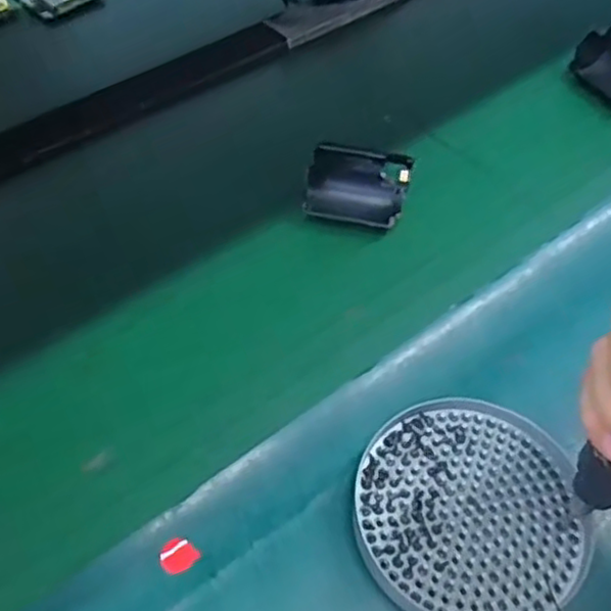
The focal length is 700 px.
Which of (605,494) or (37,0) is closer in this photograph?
(605,494)

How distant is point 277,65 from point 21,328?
337 mm

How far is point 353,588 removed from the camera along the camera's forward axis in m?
0.341

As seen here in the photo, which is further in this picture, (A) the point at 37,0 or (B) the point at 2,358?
(A) the point at 37,0

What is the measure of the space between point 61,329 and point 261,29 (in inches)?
13.64

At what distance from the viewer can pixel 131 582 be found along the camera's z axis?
33.6cm

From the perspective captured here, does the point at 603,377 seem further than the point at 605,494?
No

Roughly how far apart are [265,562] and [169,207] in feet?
0.945

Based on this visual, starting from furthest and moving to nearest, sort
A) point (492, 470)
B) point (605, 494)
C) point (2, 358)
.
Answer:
point (2, 358) > point (492, 470) > point (605, 494)

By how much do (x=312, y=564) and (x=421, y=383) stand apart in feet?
0.402

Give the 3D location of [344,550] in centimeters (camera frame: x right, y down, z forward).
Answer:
(2.0, 12.2, 35.2)

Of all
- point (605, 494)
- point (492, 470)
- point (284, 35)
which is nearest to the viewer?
point (605, 494)

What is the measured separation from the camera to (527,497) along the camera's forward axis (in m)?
0.361

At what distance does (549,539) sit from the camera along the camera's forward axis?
1.144 ft

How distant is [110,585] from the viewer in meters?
0.335

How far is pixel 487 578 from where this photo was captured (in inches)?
13.26

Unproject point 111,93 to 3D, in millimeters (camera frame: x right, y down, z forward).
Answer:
(-162, -177, 584)

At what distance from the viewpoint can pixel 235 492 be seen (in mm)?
360

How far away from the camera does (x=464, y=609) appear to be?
32.8cm

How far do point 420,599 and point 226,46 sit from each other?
486 millimetres

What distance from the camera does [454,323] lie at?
43.3 centimetres

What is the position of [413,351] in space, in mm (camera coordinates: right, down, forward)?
(64, 28, 419)
